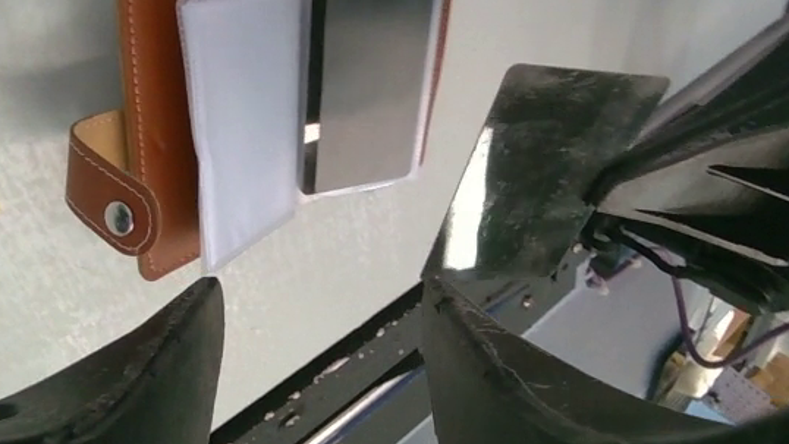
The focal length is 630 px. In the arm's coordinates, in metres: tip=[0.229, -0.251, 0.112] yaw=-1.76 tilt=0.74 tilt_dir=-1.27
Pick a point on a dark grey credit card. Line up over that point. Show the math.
Dark grey credit card: at (368, 43)
Going straight down, the gripper lands at: (173, 172)
Offset right in the image ~ 0.092 m
Offset up in the image ~ 0.022 m
Image right, in the arm's axes = (cos(yaw), sin(yaw)) = (cos(-1.76), sin(-1.76)) = (-0.188, -0.982)
Image up, in the arm's axes = (-sin(yaw), cos(yaw)) = (0.982, -0.188)
Move = offset right * image right + offset up * image up = 0.092 * (-0.188, -0.982) + 0.022 * (0.982, -0.188) = (0.004, -0.094) m
Target = tip + move = (0.229, -0.251) + (0.004, -0.094) = (0.233, -0.345) m
Distance to move = sqrt(0.004**2 + (-0.094)**2) = 0.094 m
Lined up before the move (within 0.02 m)? 0.094 >= 0.02, so no
